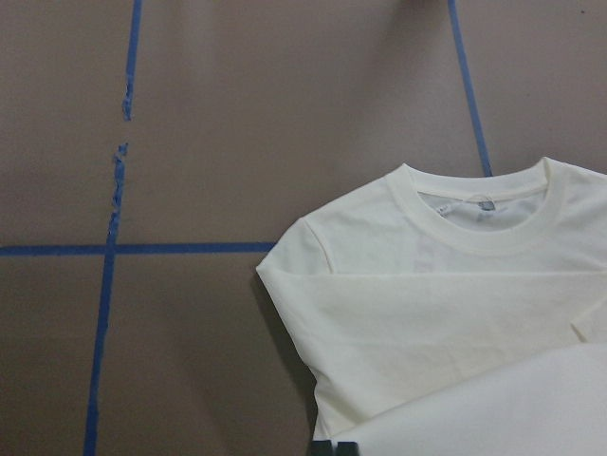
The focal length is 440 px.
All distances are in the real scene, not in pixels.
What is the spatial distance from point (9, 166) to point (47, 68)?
0.125 meters

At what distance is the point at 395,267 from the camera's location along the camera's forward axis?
0.441 m

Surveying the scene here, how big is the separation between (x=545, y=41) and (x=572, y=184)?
0.680 feet

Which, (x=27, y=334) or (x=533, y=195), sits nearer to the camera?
(x=27, y=334)

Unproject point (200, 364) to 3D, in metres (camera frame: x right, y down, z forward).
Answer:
(-0.094, 0.121, 0.400)

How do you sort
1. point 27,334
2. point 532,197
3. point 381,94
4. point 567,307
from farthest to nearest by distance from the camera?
point 381,94
point 532,197
point 567,307
point 27,334

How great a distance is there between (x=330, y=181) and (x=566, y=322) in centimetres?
27.4

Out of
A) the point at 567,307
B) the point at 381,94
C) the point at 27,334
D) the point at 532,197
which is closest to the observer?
the point at 27,334

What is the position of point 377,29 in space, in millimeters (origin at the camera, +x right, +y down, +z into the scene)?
(92, -251, 551)

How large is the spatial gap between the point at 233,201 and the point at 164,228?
0.243 feet

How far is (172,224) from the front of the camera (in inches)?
17.53

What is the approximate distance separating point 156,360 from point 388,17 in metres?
0.484

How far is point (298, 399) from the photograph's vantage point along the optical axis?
396 millimetres

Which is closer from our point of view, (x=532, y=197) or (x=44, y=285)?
(x=44, y=285)

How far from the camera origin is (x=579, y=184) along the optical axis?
0.493 metres

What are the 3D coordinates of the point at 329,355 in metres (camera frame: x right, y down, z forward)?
(0.024, 0.116, 0.409)

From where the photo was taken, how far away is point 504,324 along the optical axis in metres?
0.429

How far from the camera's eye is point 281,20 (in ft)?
1.790

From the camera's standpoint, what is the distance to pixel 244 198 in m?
0.461

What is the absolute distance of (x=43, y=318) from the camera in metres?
0.403

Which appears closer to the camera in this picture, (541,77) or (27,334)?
(27,334)

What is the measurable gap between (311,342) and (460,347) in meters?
0.141

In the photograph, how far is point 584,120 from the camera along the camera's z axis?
0.528 m
